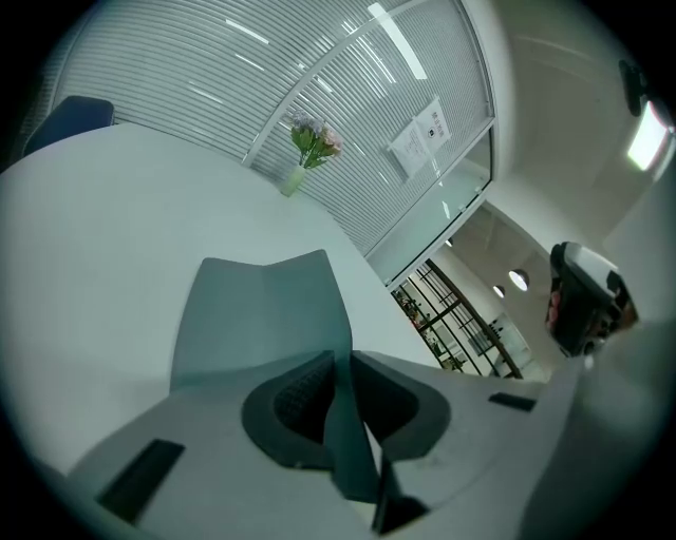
Give the 3D distance separating pixel (323, 186) and pixel (252, 264). (in mm)

715

Nearer to camera: pixel (368, 316), or pixel (277, 190)?

pixel (368, 316)

How far from the camera would you say pixel (353, 229) is, in mm?

1078

How far does the camera sit from pixel (323, 186), in mm?

772

please estimate depth for pixel (207, 295)
(in mm)

135

Which is the more faraway one, pixel (252, 264) or pixel (203, 276)?

pixel (252, 264)

So how far is pixel (207, 295) from pixel (353, 229), in mm?

1024

